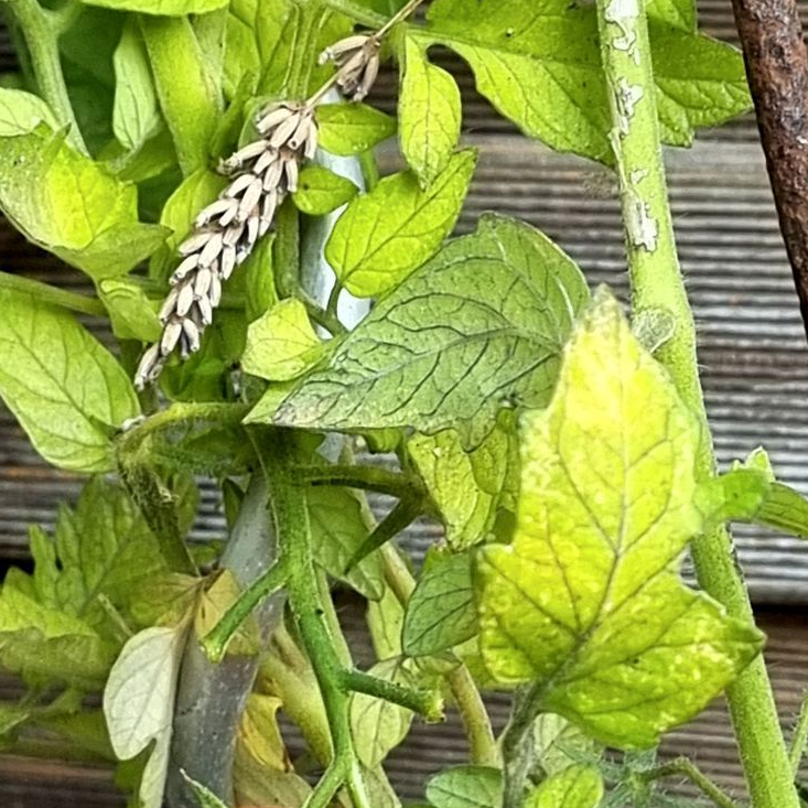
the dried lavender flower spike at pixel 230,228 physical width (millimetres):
12
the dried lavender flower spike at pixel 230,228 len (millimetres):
59
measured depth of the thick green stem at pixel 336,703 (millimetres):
450
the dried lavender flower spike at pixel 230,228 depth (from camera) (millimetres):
434
